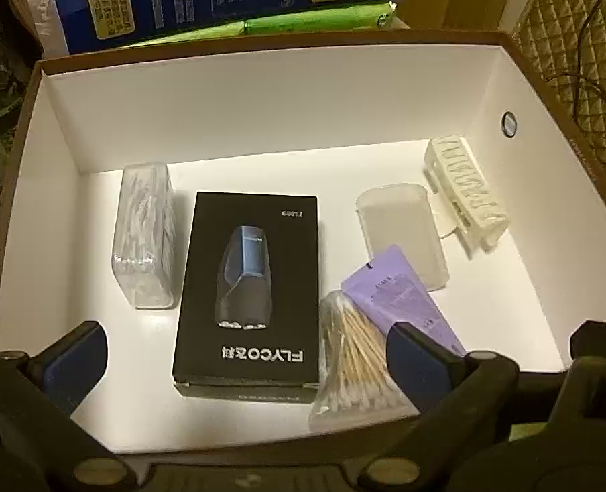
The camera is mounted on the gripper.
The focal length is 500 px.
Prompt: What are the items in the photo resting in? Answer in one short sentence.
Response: They are resting in a large, shallow white box with a brown rim.

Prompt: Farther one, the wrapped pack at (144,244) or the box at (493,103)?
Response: the box

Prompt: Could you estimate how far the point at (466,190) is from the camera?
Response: 13.5 inches

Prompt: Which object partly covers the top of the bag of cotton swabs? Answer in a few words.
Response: The purple packet

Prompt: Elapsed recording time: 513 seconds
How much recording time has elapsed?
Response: 513 seconds

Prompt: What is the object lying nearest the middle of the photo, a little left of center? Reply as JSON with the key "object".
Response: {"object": "black FLYCO shaver box"}

